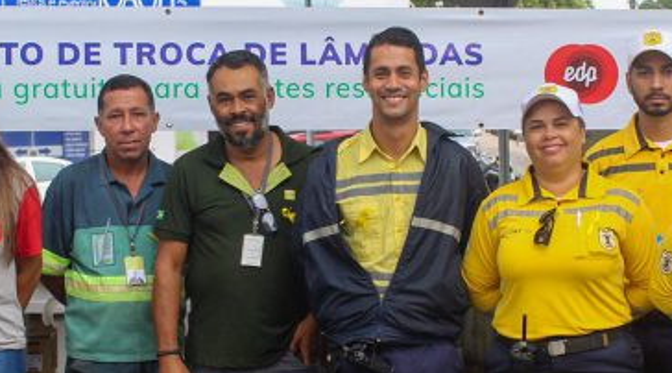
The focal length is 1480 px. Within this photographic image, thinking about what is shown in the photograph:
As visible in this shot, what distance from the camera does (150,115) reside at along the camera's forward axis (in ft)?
17.1

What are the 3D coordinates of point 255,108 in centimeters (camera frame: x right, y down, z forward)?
(-27, -26, 493)

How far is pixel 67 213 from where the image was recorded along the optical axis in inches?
203

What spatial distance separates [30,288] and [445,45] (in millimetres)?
2263

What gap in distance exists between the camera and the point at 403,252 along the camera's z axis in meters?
4.70

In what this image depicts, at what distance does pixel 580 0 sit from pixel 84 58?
44896 mm

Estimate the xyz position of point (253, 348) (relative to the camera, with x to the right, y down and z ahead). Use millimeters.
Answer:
(-274, 538, 4904)

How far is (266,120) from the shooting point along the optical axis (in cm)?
505

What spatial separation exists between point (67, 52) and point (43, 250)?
4.44 ft

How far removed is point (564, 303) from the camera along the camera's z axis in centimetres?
456

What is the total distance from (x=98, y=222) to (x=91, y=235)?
0.17 feet

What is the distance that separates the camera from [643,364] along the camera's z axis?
15.8ft

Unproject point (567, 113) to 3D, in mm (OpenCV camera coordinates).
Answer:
(722, -227, 4618)

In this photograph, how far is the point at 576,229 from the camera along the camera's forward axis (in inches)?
179

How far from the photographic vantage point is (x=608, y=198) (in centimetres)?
460

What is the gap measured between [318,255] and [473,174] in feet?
1.91

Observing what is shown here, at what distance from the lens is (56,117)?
6274mm

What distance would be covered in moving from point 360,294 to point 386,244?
7.4 inches
